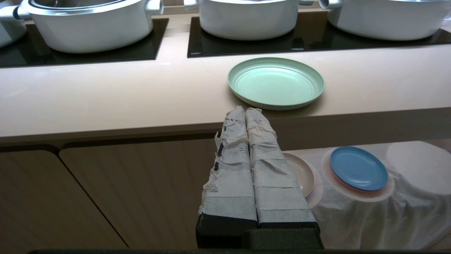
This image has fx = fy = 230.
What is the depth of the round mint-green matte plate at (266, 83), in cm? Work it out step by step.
Actual size: about 19.5 cm
Edge pixels: (228, 83), (325, 83)
Size in pixels = 325 - 228 = 97 px
Distance from the camera = focal length * actual size / size in pixels = 230 * 19.5 / 97 = 46.2 cm
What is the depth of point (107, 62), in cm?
61.9
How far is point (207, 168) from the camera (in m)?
0.49
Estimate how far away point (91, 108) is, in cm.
46.0
